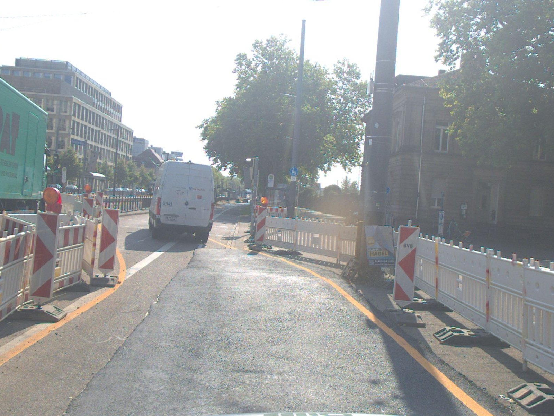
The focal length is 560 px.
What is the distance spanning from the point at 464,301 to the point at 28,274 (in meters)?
5.89

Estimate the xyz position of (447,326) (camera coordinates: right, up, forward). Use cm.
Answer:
(240, -159, 787)

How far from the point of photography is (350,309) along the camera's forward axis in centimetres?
803

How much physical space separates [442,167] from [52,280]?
36301mm

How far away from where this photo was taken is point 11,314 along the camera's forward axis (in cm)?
677

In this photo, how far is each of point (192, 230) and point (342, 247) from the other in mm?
5635

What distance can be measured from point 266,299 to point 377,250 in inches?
142

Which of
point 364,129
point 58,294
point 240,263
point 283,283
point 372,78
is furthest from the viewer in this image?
point 364,129

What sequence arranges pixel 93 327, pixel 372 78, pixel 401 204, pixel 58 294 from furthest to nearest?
1. pixel 401 204
2. pixel 372 78
3. pixel 58 294
4. pixel 93 327

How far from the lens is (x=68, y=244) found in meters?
7.97

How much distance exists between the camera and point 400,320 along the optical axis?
7.68 meters

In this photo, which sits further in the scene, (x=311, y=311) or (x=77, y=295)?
(x=77, y=295)

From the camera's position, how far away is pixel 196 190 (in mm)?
18577

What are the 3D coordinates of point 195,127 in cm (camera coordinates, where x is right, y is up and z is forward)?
(-891, 836, 6106)

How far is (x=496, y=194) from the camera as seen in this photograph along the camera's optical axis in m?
41.2

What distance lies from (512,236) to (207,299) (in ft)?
119

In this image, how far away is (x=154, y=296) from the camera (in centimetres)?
936

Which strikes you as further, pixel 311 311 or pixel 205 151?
pixel 205 151

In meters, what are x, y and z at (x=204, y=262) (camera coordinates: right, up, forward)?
(-1.81, -1.29, 13.94)

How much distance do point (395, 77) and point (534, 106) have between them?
75.6 feet

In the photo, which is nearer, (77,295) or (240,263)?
(77,295)

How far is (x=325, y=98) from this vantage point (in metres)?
58.7

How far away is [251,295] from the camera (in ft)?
29.8
